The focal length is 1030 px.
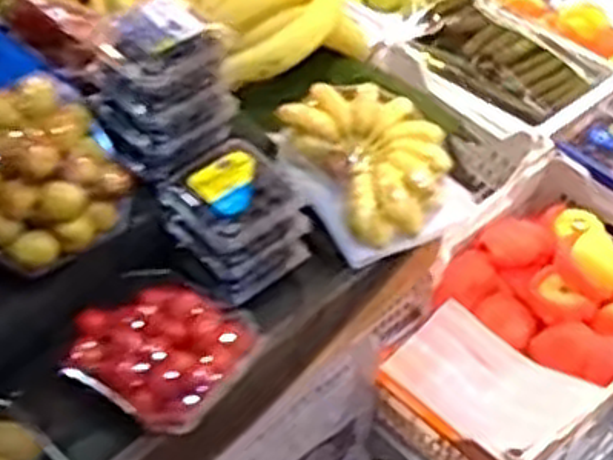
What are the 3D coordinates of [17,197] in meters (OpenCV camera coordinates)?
(-0.243, -0.027, 0.864)

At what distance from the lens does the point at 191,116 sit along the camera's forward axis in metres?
0.944

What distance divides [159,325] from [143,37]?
0.814 feet

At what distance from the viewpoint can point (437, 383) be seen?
1.522 m

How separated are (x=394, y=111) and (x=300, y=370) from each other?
0.287 meters

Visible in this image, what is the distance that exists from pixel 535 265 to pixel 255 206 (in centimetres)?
78.4

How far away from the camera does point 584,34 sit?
6.597 feet

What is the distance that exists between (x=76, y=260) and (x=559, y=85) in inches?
48.26

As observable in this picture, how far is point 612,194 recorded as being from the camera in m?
1.686

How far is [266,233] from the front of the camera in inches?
36.37

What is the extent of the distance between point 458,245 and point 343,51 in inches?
20.05

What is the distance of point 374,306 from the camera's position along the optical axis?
1.060m

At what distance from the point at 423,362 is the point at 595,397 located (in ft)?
0.825

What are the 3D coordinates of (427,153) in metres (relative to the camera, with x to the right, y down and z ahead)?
(0.122, -0.076, 1.040)

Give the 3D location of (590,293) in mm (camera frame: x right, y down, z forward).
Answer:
(437, 98, 1579)

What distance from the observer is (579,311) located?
1578 mm

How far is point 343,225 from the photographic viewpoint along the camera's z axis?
101.4 cm

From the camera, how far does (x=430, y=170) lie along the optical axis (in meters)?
1.035
